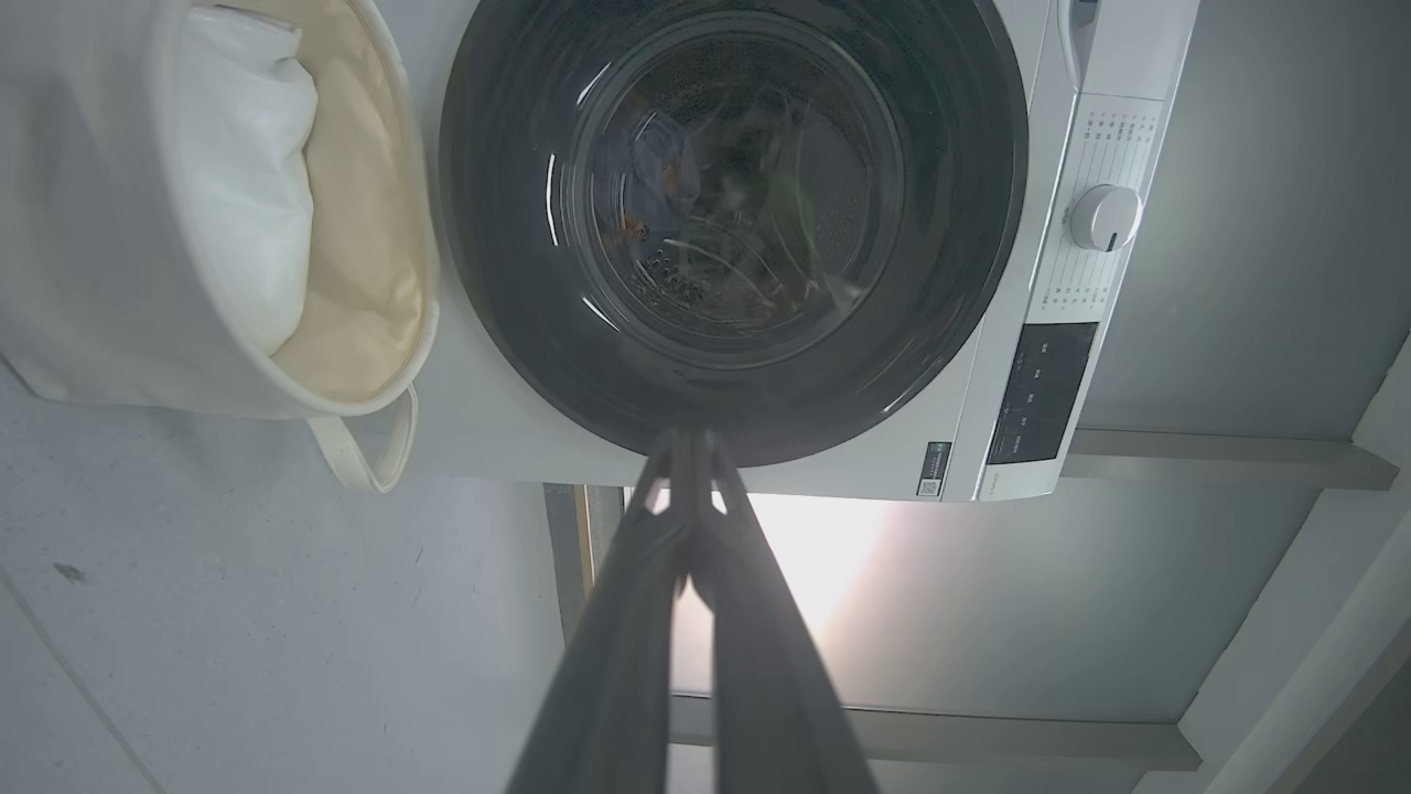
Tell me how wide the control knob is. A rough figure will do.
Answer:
Width-wise, the control knob comes in at 57 millimeters.
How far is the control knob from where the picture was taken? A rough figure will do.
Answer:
The control knob sits 439 millimeters from the camera.
